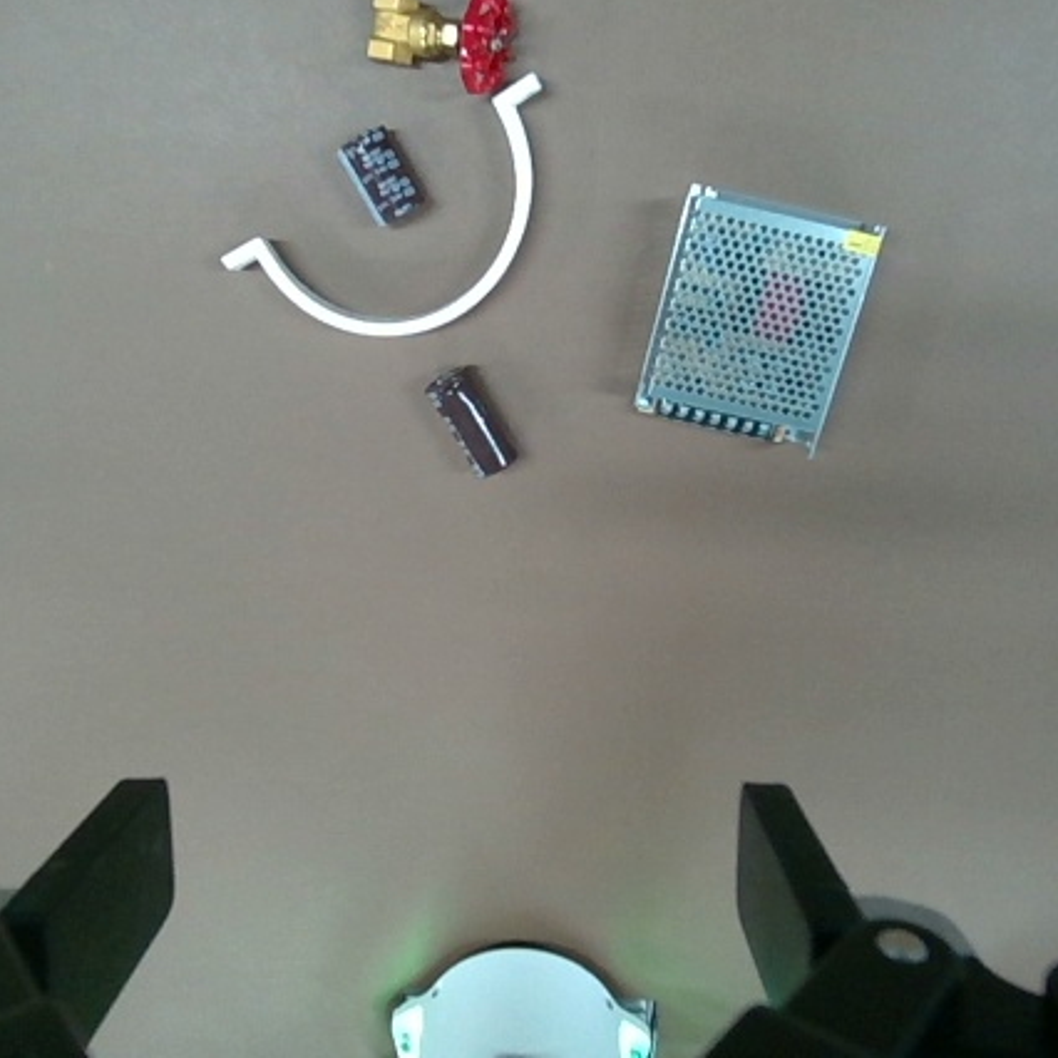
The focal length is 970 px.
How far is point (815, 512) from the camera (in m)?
0.584
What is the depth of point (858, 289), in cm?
50.6
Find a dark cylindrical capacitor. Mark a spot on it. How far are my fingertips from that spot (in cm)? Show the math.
Where the fingertips would meet: pixel (454, 836), depth ~ 16.4 cm
Dark cylindrical capacitor: pixel (473, 418), depth ~ 55.3 cm
Forward = object depth - fingertip depth = 55.3 - 16.4 = 38.9 cm
Right of the fingertips ~ -1.3 cm
Down from the fingertips ~ -9.3 cm
Distance = sqrt(forward**2 + right**2 + down**2) = sqrt(38.9**2 + (-1.3)**2 + (-9.3)**2) = 40.0 cm
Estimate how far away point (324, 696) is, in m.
0.636
